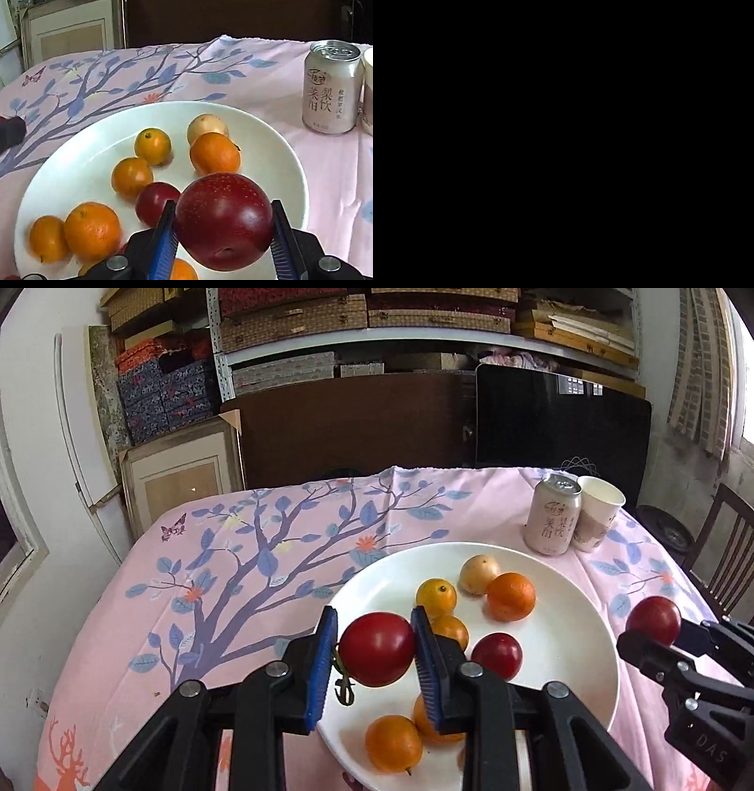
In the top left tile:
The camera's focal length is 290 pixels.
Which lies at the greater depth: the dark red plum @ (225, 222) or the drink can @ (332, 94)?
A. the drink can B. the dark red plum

A

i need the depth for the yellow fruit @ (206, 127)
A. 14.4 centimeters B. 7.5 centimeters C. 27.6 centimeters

C

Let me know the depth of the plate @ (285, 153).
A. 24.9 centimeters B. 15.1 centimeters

A

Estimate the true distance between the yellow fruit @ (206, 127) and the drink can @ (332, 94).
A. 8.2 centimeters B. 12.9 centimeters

B

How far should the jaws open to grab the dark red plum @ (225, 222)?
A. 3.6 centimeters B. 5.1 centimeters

A

